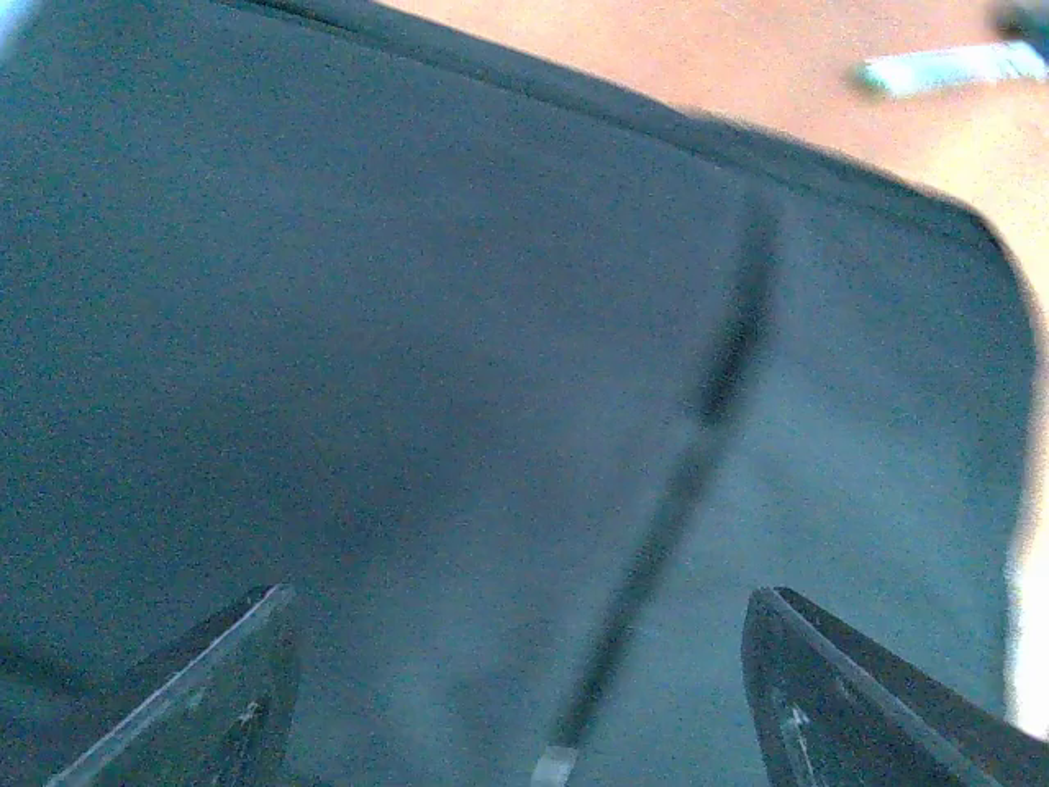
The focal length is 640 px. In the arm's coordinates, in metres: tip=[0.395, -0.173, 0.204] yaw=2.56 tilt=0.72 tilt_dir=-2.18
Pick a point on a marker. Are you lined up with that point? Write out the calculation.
Marker: at (985, 64)
Going straight down, the gripper lands at: (515, 609)
Error right in the image ≈ 0.267 m
Error up in the image ≈ 0.287 m
Image right, in the arm's axes = (cos(yaw), sin(yaw)) = (cos(2.56), sin(2.56)) = (-0.836, 0.549)
Image up, in the arm's axes = (-sin(yaw), cos(yaw)) = (-0.549, -0.836)
Move = error right * image right + error up * image up = 0.267 * (-0.836, 0.549) + 0.287 * (-0.549, -0.836) = (-0.381, -0.093) m
Goal = tip + move = (0.395, -0.173) + (-0.381, -0.093) = (0.014, -0.266) m
Length of the move = sqrt((-0.381)^2 + (-0.093)^2) = 0.392 m
Lined up (within 0.02 m)? 0.392 >= 0.02, so no
